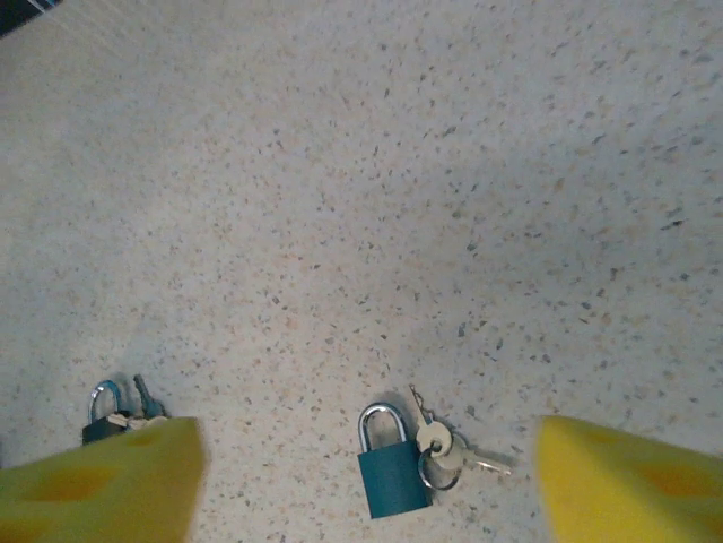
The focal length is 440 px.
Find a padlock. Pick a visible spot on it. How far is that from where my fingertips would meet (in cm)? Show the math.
Where the fingertips would meet: pixel (369, 440), depth ≈ 9.3 cm
Padlock: pixel (395, 489), depth ≈ 16.6 cm
Ahead = object depth − fingertip depth = 16.6 − 9.3 = 7.3 cm
Right of the fingertips ≈ 1.1 cm
Down from the fingertips ≈ 4.6 cm
Distance = √(ahead² + right² + down²) = √(7.3² + 1.1² + 4.6²) = 8.7 cm
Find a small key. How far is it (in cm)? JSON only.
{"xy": [151, 407], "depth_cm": 24.5}
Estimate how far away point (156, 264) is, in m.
0.281
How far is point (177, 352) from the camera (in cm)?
25.0
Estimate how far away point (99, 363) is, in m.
0.277
